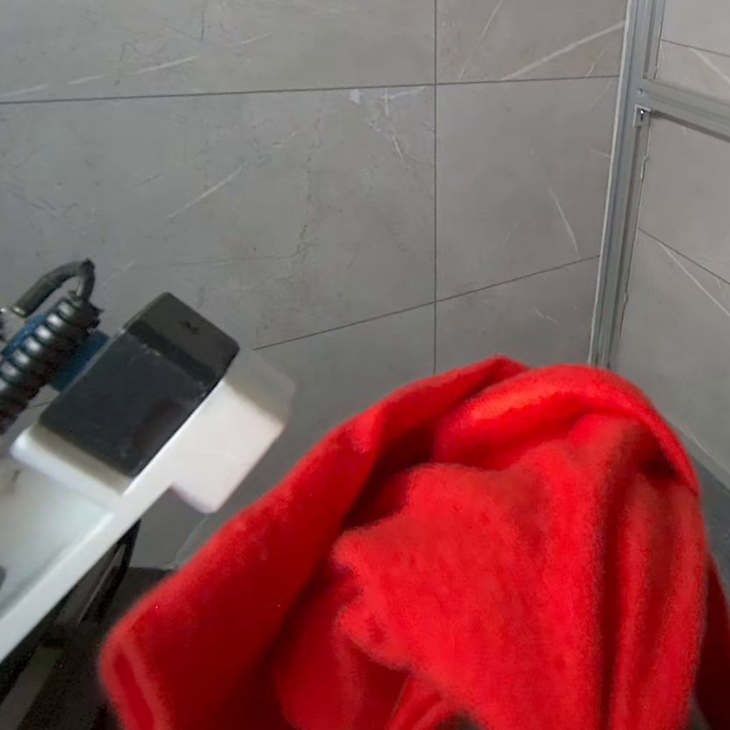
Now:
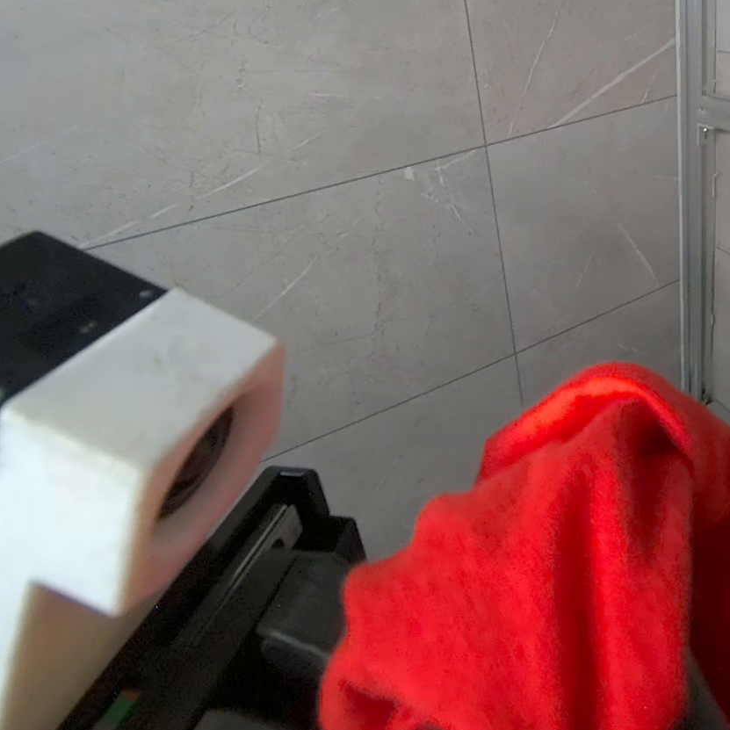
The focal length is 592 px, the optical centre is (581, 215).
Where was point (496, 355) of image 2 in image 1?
[415, 300]
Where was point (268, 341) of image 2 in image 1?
moved
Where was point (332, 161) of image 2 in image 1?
[277, 65]
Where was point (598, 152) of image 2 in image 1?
[541, 114]
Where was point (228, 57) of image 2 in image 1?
out of view
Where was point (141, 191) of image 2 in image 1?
[63, 53]
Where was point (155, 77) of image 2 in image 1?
out of view
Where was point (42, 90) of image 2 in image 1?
out of view
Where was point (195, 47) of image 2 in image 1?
out of view
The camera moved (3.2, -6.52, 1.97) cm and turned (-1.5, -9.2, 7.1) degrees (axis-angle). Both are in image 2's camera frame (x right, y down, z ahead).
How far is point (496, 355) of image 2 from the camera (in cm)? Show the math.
In image 1: (415, 300)
Lens distortion: small, but non-square pixels can throw off triangulation
Depth by eye ~ 71.9 cm
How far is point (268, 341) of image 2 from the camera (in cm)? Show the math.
In image 1: it moved, so can't triangulate
Depth by eye ~ 9.6 cm
